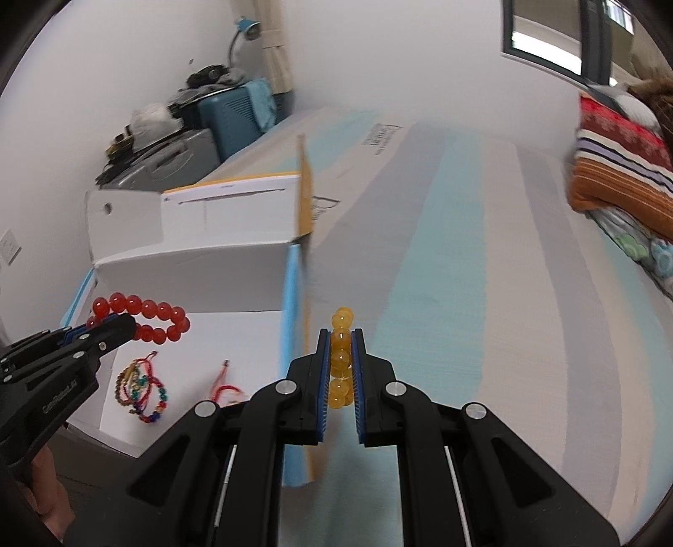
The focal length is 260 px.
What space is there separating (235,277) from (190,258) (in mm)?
62

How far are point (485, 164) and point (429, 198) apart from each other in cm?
35.8

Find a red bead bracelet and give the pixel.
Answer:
(143, 320)

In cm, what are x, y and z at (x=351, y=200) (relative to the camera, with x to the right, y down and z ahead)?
(1.9, -17.0, 57.8)

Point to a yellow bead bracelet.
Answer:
(342,358)

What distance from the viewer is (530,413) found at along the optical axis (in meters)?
0.227

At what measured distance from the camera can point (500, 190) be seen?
617mm

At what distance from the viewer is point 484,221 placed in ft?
1.690

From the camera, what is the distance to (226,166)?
708 mm

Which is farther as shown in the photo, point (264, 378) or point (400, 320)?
point (400, 320)

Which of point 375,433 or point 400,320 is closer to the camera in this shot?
point 375,433

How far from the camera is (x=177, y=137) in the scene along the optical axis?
71.9 centimetres

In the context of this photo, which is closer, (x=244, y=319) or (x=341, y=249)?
(x=244, y=319)

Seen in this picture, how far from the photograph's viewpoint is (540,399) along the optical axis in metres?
0.236

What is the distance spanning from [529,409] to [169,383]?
473 mm

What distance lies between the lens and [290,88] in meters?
1.002

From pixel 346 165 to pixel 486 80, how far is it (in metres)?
0.750

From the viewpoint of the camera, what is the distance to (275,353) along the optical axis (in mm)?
311

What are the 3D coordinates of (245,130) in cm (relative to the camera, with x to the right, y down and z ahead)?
(-42.0, -61.5, 92.5)
